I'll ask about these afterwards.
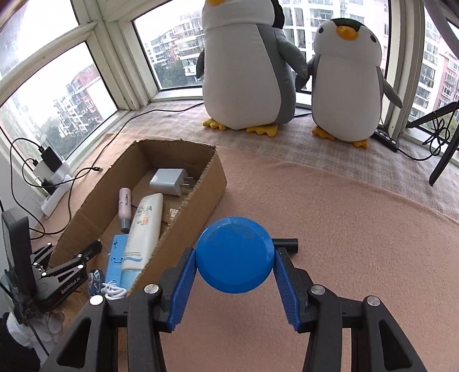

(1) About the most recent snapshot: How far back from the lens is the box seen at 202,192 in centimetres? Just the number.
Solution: 20.2
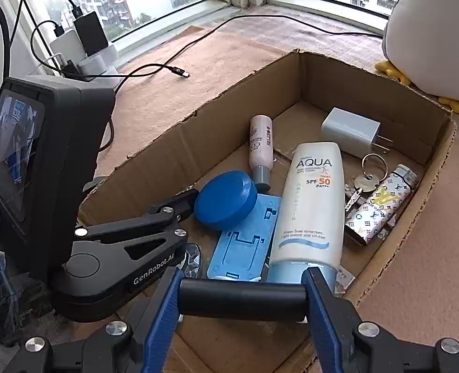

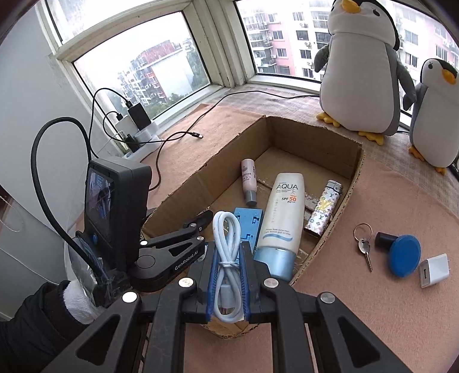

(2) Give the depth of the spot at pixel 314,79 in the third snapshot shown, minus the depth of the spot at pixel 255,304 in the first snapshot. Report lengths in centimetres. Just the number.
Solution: 25.3
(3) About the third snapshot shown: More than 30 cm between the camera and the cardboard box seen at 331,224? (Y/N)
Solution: N
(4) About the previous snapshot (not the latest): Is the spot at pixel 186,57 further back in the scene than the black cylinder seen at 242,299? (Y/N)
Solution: Y
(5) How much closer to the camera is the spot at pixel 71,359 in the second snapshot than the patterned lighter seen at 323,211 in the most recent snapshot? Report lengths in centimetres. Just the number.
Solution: 13.4
